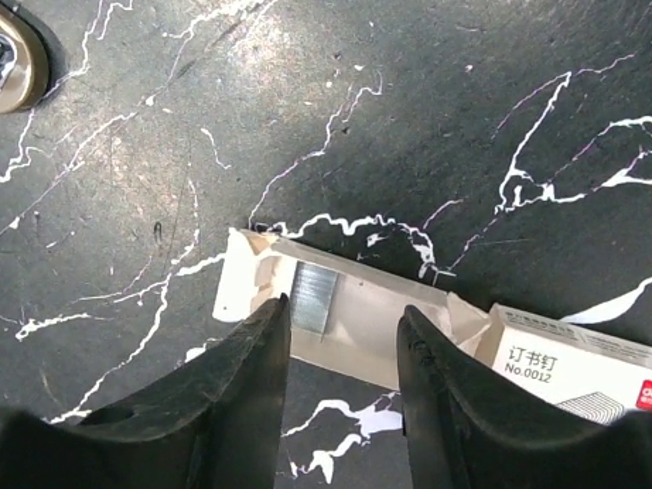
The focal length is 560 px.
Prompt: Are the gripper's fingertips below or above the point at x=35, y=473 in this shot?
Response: above

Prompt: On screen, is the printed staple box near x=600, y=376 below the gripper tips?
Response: yes

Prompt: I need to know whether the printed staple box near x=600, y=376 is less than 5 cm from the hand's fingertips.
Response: no

